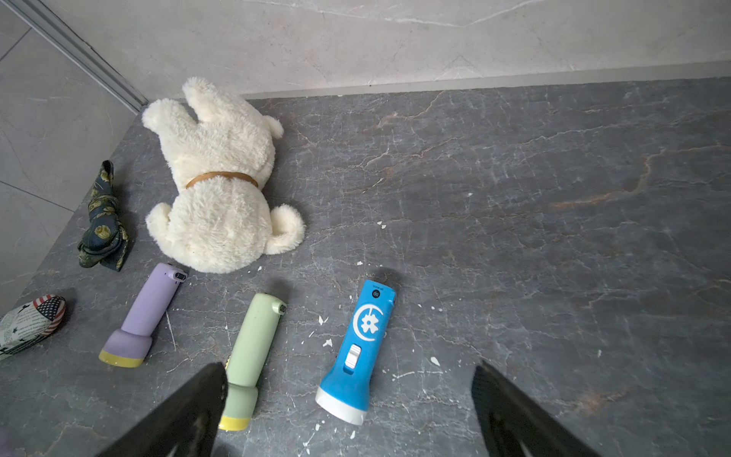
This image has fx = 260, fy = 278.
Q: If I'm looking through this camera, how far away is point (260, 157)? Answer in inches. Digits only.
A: 13.7
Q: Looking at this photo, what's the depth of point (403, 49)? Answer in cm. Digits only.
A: 37.4
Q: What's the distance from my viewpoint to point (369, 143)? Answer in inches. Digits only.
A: 14.5
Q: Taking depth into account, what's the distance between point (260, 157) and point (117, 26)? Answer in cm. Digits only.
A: 42.2
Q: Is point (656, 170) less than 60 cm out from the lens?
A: Yep
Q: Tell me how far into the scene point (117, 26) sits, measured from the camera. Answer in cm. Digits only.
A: 47.4
